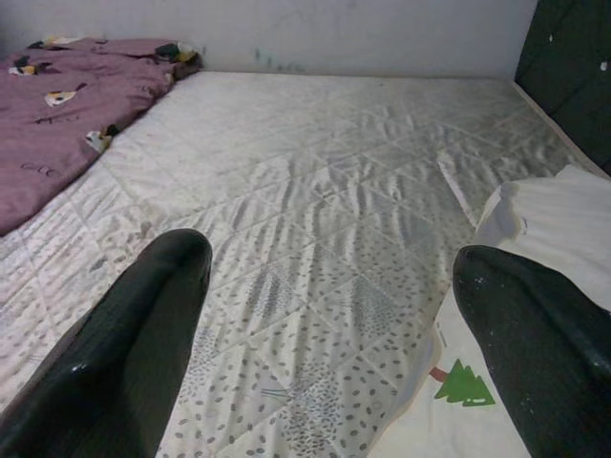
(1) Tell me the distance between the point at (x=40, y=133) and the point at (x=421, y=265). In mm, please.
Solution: 912 mm or so.
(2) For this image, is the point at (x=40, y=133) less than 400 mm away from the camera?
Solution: no
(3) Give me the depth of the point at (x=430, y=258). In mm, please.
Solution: It's about 612 mm away.
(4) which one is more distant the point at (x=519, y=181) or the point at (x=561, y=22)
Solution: The point at (x=561, y=22) is deeper.
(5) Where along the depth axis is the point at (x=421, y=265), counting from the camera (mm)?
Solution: Roughly 598 mm from the viewpoint.
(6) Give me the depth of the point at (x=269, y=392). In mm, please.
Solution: I'd say 438 mm.
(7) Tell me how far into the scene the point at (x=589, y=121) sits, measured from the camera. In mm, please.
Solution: 842 mm, roughly.
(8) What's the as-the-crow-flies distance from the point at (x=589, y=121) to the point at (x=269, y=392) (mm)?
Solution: They're about 878 mm apart.
